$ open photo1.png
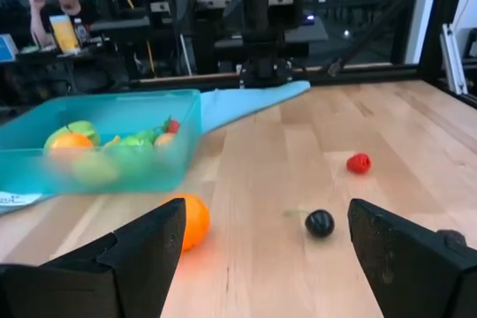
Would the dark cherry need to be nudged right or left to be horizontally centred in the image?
left
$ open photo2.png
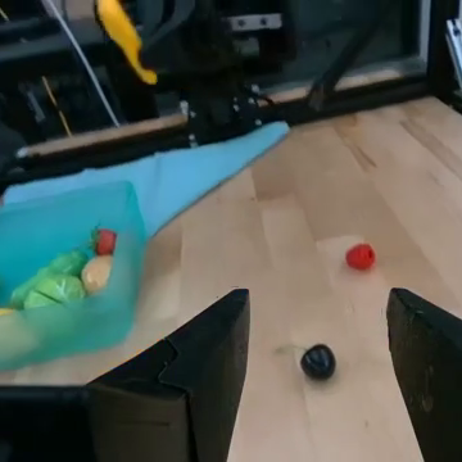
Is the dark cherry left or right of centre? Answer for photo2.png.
right
